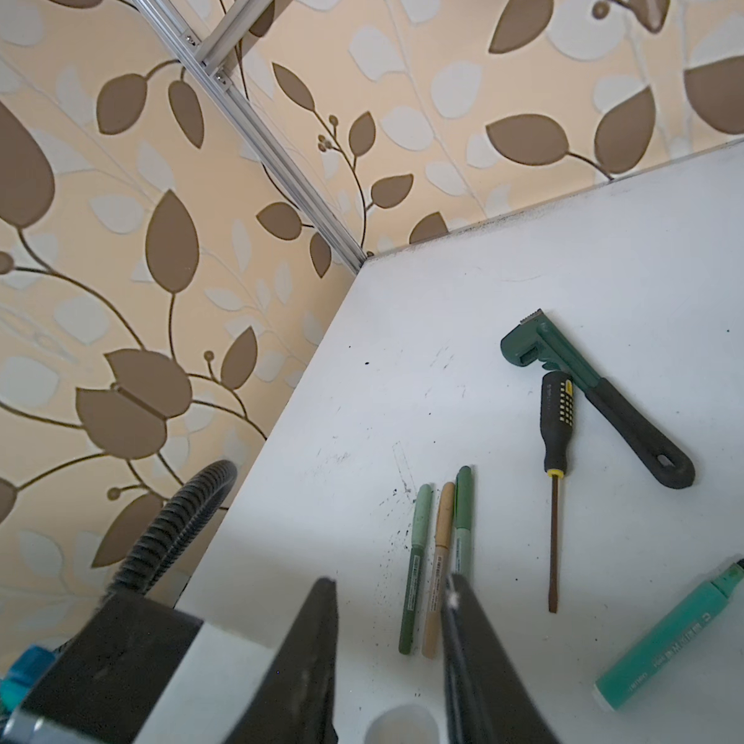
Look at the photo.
Prompt: pointing at the teal green pen near 697,611: required horizontal and vertical move
Response: 18.8 centimeters right, 15.2 centimeters down

Prompt: How far away does the black-handled screwdriver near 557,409 sit from the point where this was shot?
Response: 37.0 centimeters

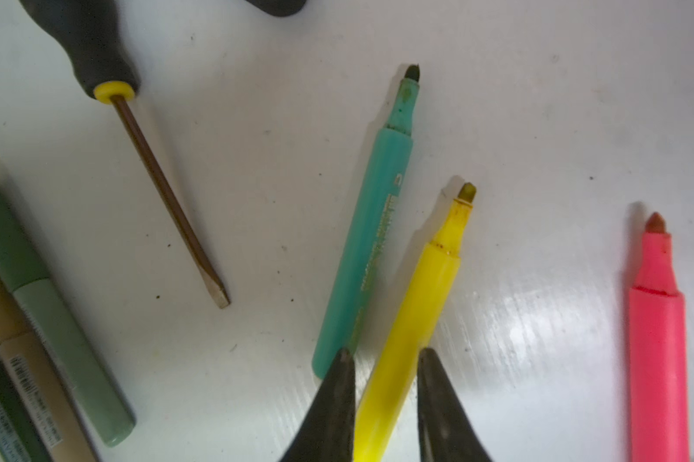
Prompt: pointing at the yellow pen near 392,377: required horizontal and vertical move
Response: 0.3 centimeters right, 1.9 centimeters down

Prompt: How far away does the yellow pen sit from the point where this was shot?
Response: 11.1 centimeters

